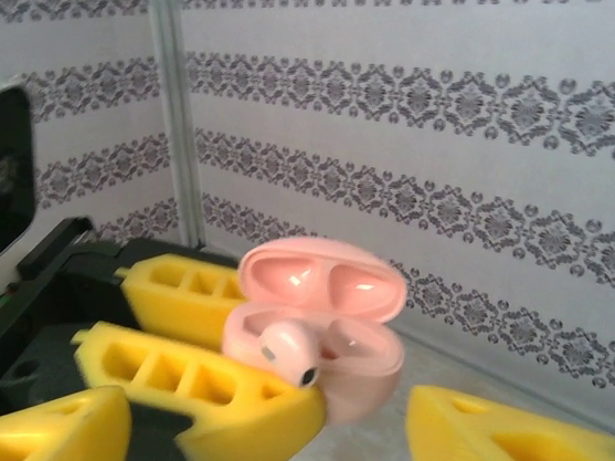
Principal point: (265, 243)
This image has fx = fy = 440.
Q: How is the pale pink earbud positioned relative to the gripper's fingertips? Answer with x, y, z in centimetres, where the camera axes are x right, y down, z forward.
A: (0.5, -1.2, 0.9)
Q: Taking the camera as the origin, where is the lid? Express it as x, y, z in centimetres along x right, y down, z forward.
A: (1.2, 0.8, 12.5)
